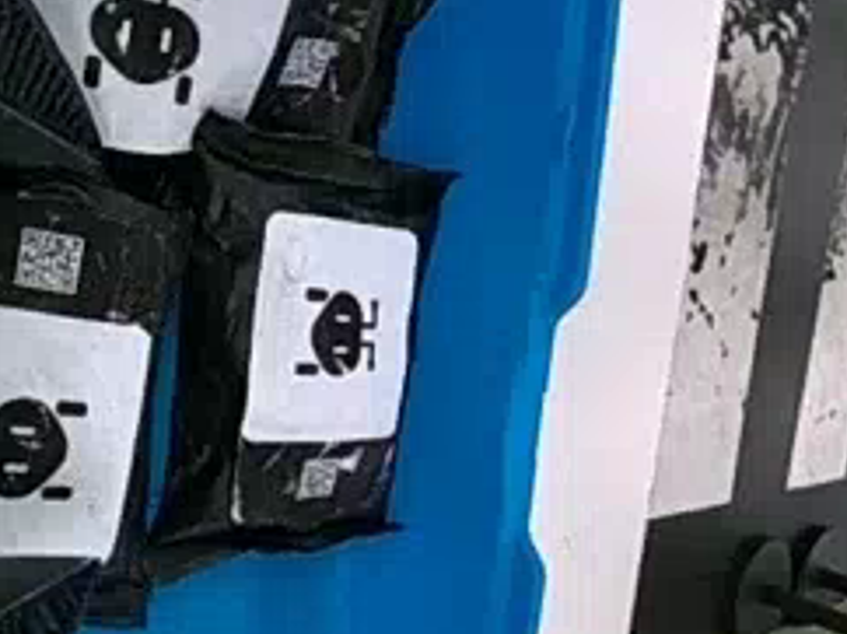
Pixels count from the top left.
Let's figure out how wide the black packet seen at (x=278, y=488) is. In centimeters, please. 7.3 centimeters
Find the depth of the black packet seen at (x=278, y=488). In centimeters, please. 22.9 centimeters
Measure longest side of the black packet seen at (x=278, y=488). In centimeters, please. 12.3 centimeters
